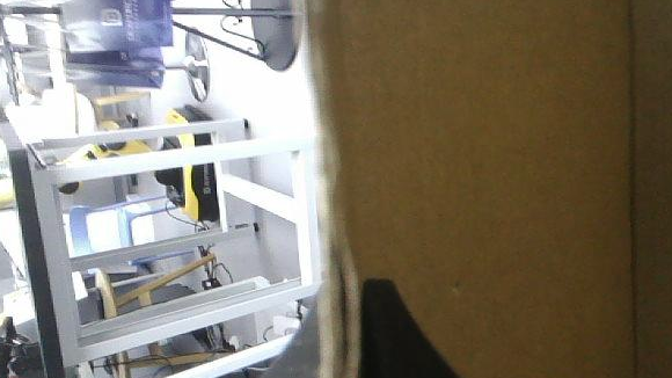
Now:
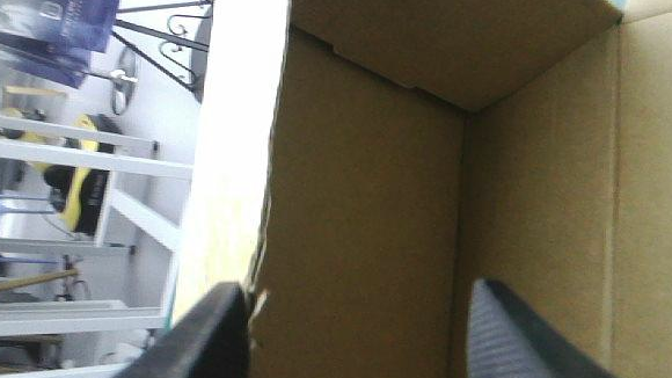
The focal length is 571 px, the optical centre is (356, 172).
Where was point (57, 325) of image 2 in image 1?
[213, 312]
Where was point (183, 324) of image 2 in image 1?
on the gripper
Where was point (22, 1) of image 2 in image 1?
[82, 16]
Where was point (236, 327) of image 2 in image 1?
on the gripper
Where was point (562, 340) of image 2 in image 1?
on the gripper
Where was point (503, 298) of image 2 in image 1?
on the gripper
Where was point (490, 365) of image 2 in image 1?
on the gripper
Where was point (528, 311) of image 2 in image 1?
on the gripper
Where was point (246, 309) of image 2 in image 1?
on the gripper
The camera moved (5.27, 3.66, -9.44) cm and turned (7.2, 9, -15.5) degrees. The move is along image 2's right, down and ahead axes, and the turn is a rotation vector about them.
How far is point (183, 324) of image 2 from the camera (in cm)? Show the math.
Same point in image 1: it moves with the camera, so can't triangulate
Depth ≈ 9.6 cm
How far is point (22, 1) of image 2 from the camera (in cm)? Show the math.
Same point in image 1: (82, 16)
Lens distortion: small
Without the rotation = (82, 16) rotated by (-7.2, -9, 15.5) degrees = (22, -2)
Disparity in y = -2 − 1 = -3 px, too small to triangulate
Depth ≈ 239.9 cm
